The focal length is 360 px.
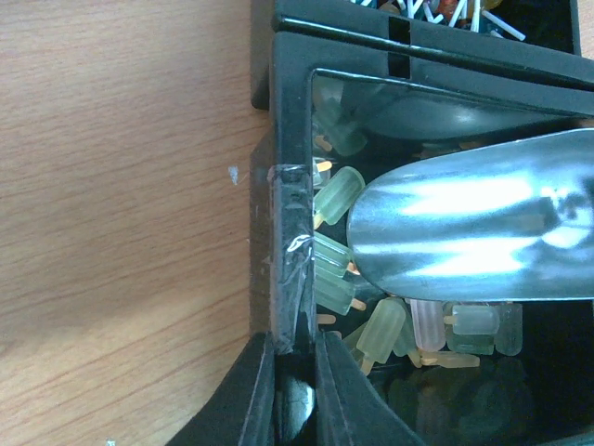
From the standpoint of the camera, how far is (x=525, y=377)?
171 mm

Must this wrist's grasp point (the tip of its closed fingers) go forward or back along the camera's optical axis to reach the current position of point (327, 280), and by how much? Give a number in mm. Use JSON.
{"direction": "forward", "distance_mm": 70}

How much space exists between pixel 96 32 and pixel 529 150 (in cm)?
17.4

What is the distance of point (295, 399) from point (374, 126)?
0.10 m

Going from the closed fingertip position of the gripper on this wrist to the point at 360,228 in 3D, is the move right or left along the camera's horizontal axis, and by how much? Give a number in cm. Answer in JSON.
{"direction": "right", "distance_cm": 2.9}

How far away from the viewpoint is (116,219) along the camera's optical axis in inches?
5.66

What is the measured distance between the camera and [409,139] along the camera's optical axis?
15.1cm

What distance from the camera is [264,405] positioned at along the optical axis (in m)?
0.07

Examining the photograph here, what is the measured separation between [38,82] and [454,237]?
0.17 metres

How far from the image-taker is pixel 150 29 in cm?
15.4

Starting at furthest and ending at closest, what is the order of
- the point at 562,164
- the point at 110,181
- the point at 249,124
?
the point at 249,124 > the point at 110,181 > the point at 562,164

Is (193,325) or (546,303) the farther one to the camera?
(546,303)

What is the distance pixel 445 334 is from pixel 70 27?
0.706 ft

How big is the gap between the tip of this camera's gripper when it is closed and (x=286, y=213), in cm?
3.8

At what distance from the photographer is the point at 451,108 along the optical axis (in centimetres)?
11.8

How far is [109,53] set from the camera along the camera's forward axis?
148 millimetres

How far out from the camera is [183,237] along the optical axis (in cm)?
15.1

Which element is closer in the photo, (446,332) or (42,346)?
(42,346)

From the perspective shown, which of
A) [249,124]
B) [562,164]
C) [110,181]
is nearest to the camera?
[562,164]

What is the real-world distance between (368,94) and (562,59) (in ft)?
0.24

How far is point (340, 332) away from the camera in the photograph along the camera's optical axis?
16.8cm

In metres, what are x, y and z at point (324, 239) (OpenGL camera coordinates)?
(0.014, -0.006, -0.165)

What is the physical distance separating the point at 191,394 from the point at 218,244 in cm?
6.2

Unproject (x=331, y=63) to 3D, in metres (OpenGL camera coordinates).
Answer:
(0.010, 0.042, -0.095)

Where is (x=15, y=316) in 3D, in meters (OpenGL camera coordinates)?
(-0.101, -0.033, -0.131)

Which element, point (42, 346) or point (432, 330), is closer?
point (42, 346)

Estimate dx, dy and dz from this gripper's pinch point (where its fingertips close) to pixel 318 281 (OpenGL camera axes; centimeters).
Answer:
(1.1, 0.9, -6.9)
